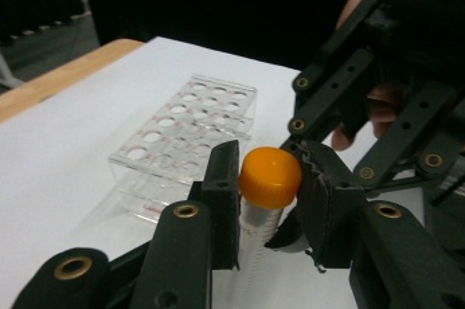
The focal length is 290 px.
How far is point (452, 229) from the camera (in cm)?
107.5
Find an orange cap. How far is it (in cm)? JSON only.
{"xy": [270, 172], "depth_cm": 8.7}
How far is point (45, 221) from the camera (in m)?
0.27
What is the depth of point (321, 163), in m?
0.08
